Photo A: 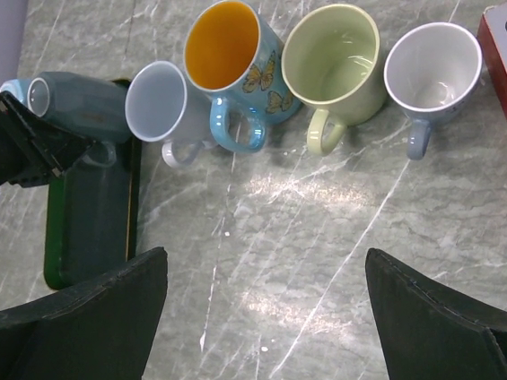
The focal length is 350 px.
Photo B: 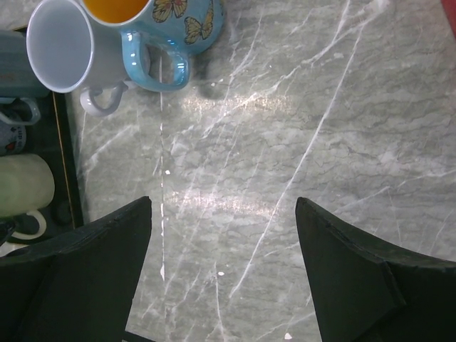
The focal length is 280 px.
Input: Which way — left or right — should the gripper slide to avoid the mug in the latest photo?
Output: right
